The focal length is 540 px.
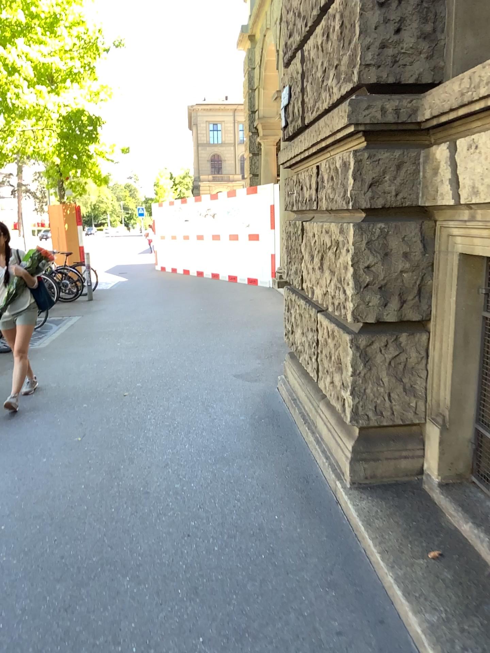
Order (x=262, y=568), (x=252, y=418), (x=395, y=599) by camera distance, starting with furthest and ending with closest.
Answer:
(x=252, y=418)
(x=262, y=568)
(x=395, y=599)

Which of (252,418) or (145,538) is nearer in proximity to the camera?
(145,538)

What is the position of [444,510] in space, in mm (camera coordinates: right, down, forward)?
(841, 789, 2311)

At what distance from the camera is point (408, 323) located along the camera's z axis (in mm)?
2525

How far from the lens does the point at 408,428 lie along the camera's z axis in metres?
2.67

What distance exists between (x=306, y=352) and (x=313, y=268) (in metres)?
0.64

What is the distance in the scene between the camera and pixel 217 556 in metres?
2.29

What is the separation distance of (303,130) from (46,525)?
2518 mm

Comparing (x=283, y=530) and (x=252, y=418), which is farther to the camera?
(x=252, y=418)

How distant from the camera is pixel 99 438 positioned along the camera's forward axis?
11.9 ft

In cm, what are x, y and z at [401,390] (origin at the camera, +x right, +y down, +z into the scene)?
(73, 31, 259)

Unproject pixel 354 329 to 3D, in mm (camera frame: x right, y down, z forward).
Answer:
(499, 21, 2496)

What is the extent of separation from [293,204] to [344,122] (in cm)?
127

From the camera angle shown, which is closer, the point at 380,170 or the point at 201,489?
the point at 380,170

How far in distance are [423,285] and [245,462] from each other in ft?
4.74

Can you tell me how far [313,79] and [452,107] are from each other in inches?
43.8

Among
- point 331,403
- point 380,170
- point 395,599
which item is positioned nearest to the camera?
point 395,599

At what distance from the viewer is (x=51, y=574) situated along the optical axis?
2.24 meters

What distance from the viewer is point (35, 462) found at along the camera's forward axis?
3.33 metres

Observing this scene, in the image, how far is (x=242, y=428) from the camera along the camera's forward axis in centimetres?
367

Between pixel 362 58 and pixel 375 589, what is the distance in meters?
2.10

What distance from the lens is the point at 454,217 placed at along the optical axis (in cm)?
218

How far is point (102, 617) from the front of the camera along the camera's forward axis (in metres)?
1.97
